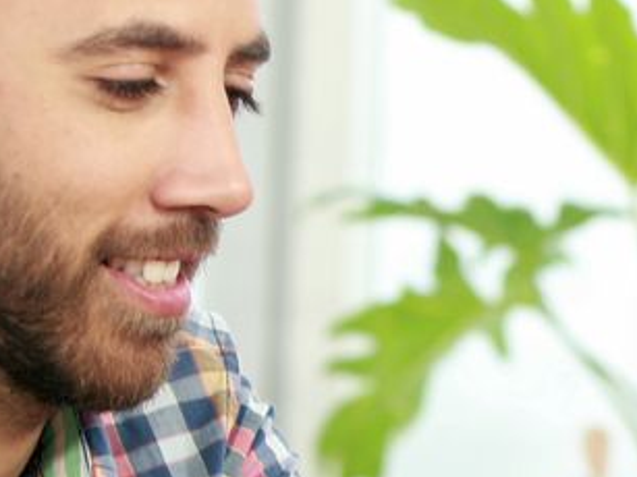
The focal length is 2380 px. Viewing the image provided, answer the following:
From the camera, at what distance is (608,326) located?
3473 millimetres

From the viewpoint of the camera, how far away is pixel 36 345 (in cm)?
127

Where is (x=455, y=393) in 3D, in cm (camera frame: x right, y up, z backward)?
(20, -23, -353)

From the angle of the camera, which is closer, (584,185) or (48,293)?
(48,293)

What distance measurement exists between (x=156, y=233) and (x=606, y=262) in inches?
89.5

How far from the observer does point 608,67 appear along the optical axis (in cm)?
298

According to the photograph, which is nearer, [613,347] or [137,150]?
[137,150]

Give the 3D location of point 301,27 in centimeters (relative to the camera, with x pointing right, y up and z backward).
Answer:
(-2, 31, -349)

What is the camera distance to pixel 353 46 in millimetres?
3517

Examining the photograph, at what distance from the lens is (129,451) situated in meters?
1.40

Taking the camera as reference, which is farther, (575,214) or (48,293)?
(575,214)

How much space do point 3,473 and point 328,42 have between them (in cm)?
220

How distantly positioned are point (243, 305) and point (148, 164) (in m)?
2.17

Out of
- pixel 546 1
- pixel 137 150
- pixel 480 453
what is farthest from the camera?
pixel 480 453

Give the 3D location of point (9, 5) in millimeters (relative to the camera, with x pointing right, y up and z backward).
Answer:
(-156, 118, -1238)

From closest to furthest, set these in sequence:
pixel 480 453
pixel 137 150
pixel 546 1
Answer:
pixel 137 150, pixel 546 1, pixel 480 453

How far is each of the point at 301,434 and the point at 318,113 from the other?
1.53 feet

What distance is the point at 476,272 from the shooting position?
10.7ft

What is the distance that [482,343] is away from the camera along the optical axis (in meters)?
3.50

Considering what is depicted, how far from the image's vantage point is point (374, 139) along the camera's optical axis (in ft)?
11.6

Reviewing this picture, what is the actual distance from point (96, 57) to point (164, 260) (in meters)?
0.12

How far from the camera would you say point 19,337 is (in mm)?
1269

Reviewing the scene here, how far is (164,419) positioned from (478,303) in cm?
163
